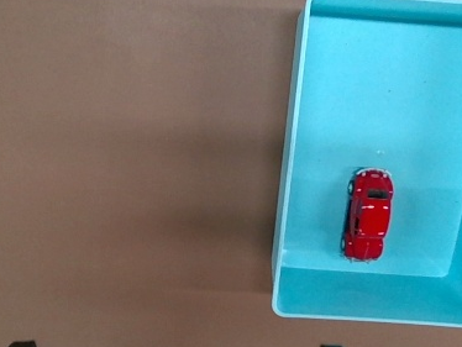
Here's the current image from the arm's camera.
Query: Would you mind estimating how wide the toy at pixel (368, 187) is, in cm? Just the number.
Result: 4.6
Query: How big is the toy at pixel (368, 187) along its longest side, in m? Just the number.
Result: 0.108
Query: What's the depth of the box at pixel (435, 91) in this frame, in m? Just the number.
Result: 0.529
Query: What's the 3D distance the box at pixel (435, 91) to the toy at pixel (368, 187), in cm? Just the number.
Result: 13.0
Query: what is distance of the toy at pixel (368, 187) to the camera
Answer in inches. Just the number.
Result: 20.7
